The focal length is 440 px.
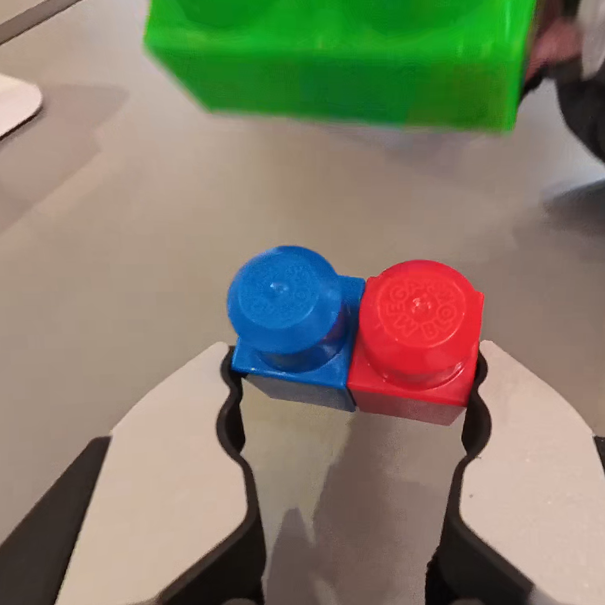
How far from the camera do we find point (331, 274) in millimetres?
103

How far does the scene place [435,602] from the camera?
15.6 cm

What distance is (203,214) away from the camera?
312 mm

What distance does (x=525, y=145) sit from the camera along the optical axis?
0.359 metres

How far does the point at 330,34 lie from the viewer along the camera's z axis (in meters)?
0.073

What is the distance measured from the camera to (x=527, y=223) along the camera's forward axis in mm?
301

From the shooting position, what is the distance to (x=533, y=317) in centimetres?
24.9

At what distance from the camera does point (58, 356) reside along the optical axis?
9.58 inches

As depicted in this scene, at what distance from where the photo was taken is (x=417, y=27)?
6.7 cm
